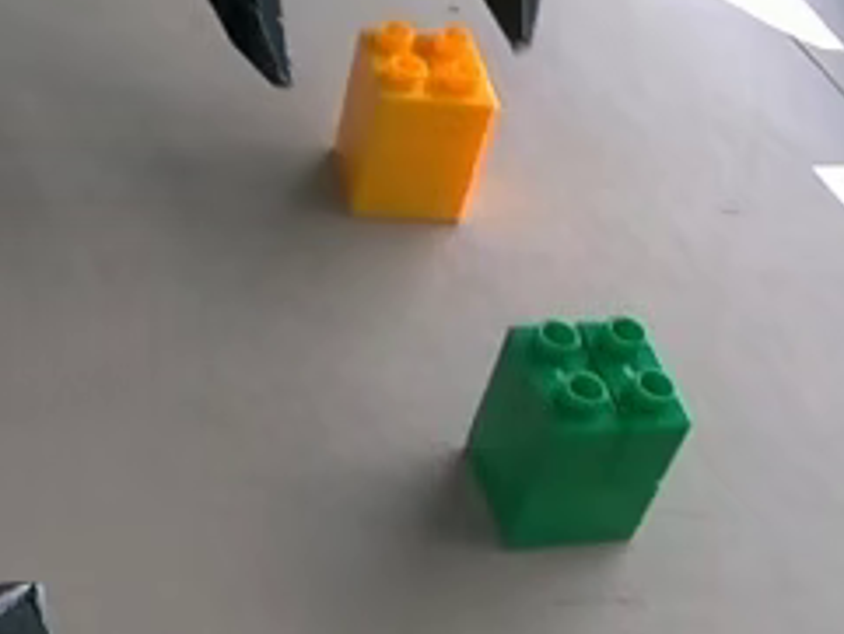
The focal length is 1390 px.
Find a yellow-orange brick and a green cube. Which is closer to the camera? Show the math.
Yellow-orange brick: pixel (418, 99), depth ≈ 33.2 cm
Green cube: pixel (583, 418), depth ≈ 26.4 cm
Depths: 26.4 < 33.2
Closer: green cube
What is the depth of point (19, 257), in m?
0.312
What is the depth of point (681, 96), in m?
0.430
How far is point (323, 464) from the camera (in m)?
0.294
